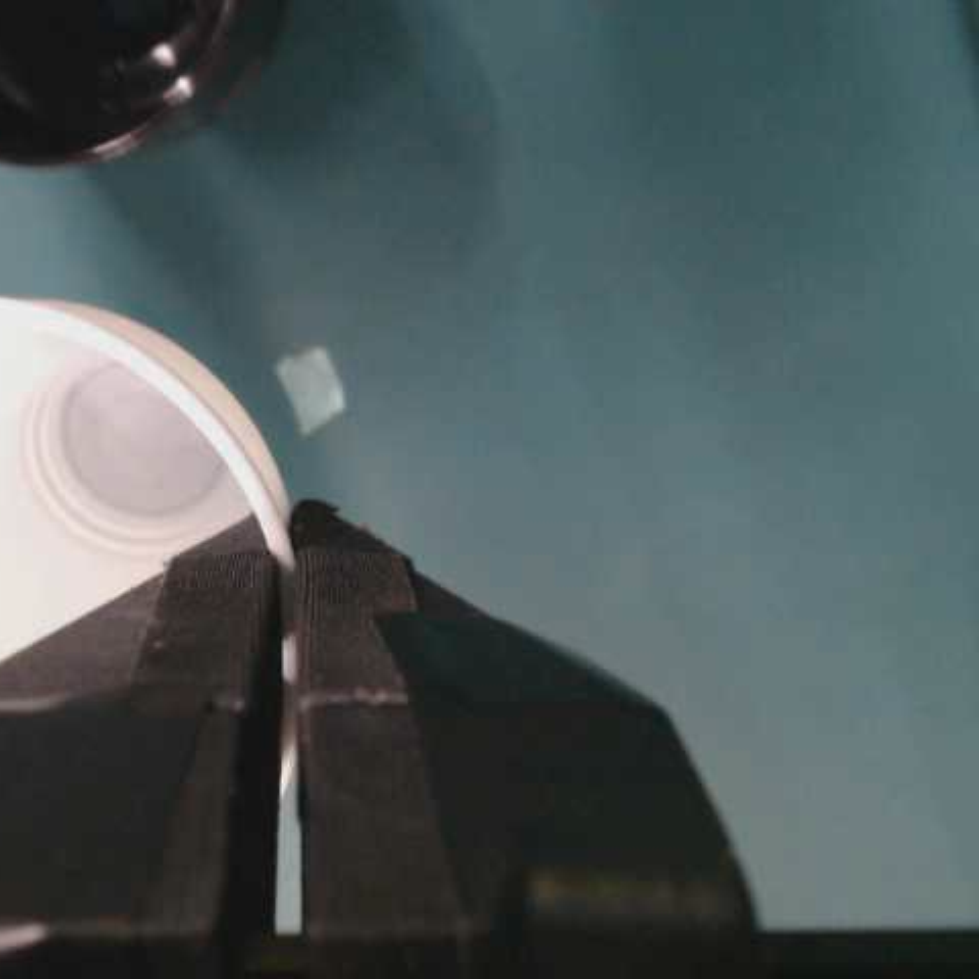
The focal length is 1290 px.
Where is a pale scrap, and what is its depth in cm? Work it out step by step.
Pixel: (311, 390)
Endpoints: (297, 351), (328, 423)
Span in the image = sqrt((328 - 297)^2 + (423 - 351)^2) = 78 px
Actual span ≈ 1.8 cm
Distance from the camera = focal length * actual span / span in the image = 1290 * 1.8 / 78 = 29.8 cm
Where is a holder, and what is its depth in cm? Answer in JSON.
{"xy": [52, 70], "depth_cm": 26.6}
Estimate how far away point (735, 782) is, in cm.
31.9
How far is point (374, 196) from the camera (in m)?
0.279
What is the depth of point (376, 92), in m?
0.271
